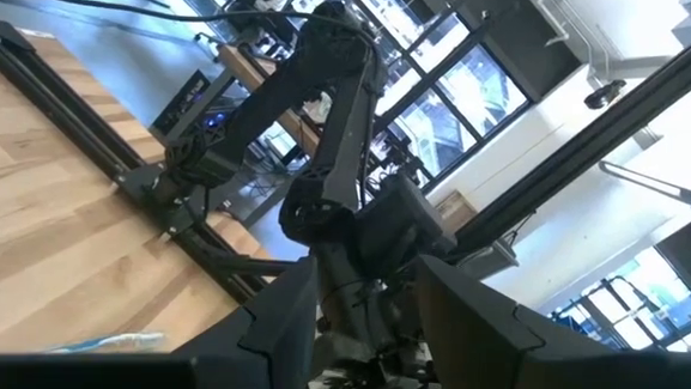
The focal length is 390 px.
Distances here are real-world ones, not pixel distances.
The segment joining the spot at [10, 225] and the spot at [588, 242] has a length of 4278 millimeters.
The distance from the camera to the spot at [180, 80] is 3255 millimeters.
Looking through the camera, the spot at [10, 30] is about 601 millimeters away.
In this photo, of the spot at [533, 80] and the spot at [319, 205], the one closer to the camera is the spot at [319, 205].
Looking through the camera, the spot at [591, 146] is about 502 millimeters away.
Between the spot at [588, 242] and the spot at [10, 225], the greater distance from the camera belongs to the spot at [588, 242].
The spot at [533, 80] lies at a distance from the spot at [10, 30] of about 4494 millimeters.
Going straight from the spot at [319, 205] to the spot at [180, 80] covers 3343 millimeters.
